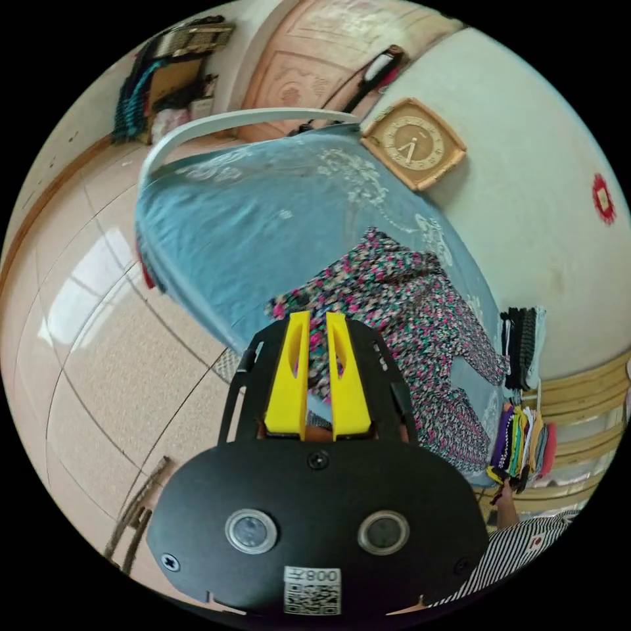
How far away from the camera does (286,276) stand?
0.296 meters

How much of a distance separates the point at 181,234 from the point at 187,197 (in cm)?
8.5

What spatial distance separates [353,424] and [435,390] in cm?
45.4

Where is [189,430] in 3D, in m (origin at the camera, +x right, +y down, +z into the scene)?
(-0.556, 0.477, 0.605)

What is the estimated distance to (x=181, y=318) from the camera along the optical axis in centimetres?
70.6

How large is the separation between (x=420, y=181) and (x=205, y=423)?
1453 mm

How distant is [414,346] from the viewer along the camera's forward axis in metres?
0.390

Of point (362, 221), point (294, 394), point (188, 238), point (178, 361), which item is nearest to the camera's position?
point (294, 394)

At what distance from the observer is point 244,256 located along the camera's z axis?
0.895ft

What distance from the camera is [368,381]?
0.077 meters

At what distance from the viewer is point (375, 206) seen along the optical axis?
0.482 m

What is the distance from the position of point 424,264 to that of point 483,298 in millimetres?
655

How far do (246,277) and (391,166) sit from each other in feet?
2.764

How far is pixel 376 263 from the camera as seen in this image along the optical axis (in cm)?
38.2

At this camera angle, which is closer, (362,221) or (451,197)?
(362,221)

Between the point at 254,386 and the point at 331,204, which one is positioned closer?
the point at 254,386

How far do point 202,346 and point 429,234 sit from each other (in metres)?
1.069

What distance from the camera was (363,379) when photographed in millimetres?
78

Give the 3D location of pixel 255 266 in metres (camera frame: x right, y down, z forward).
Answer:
(-0.098, -0.086, 0.277)

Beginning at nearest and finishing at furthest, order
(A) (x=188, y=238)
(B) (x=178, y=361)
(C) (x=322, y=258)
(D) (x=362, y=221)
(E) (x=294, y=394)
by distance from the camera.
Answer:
(E) (x=294, y=394) → (A) (x=188, y=238) → (C) (x=322, y=258) → (D) (x=362, y=221) → (B) (x=178, y=361)

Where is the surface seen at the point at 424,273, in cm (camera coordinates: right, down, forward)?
(32.2, -14.2, 49.1)

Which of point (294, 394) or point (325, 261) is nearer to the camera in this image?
point (294, 394)

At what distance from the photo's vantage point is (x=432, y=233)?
63.0 centimetres
